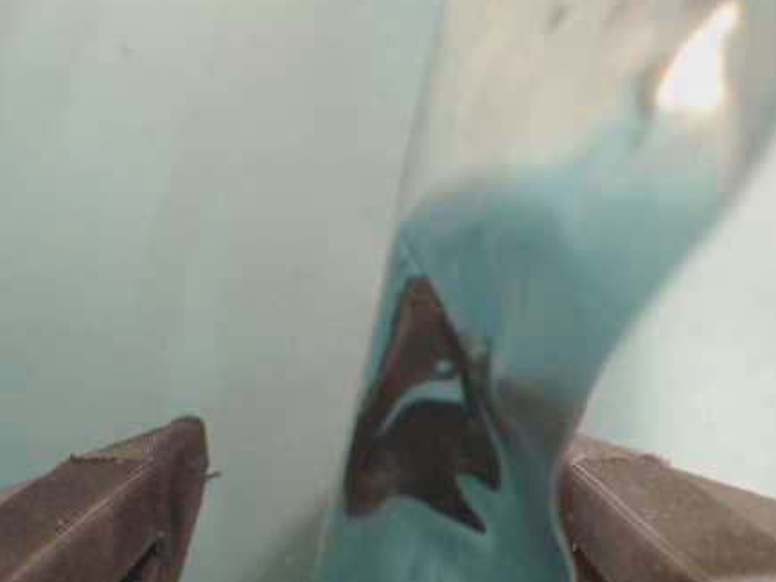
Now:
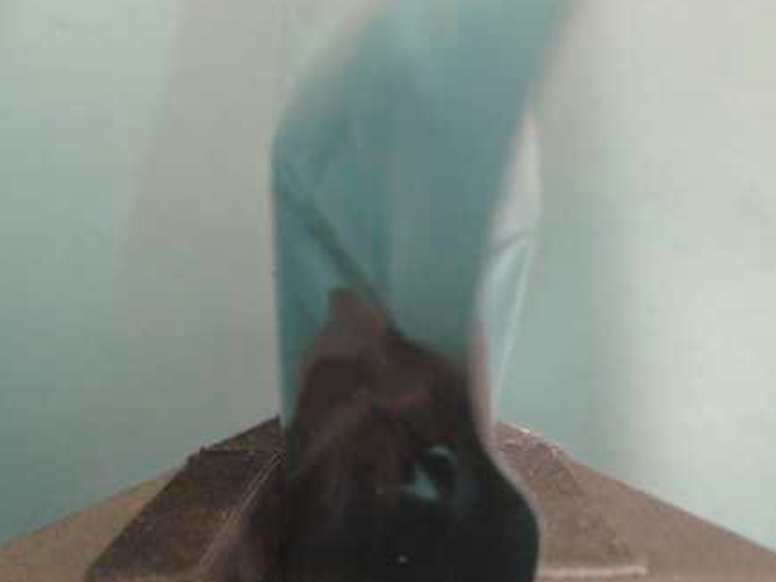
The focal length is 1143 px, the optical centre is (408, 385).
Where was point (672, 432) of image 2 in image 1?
hidden
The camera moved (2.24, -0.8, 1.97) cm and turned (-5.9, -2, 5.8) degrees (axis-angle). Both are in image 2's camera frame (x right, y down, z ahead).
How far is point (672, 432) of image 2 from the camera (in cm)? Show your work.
In image 1: hidden, so can't triangulate
Depth by eye ~ 18.9 cm
